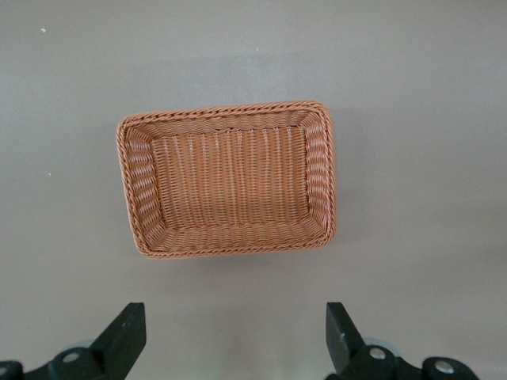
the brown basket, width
approx. 23.5cm
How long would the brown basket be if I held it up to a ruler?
approx. 33.2cm
